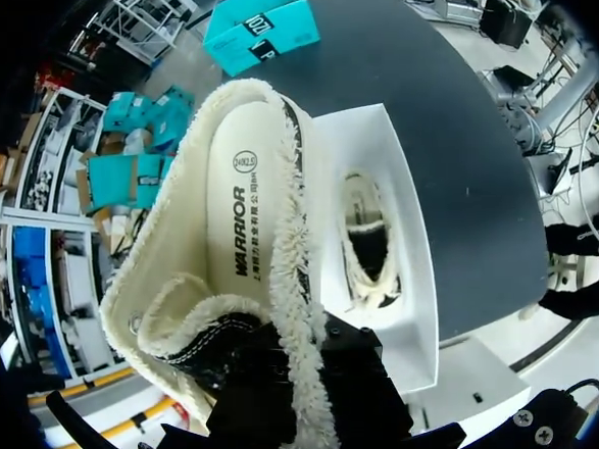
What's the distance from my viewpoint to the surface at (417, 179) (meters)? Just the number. 0.342
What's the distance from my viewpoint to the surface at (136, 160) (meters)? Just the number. 1.019
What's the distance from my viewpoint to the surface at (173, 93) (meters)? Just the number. 1.397
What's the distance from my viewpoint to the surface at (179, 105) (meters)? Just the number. 1.452
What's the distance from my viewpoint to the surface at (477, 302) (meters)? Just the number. 0.278
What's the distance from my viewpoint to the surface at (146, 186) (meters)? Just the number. 1.082
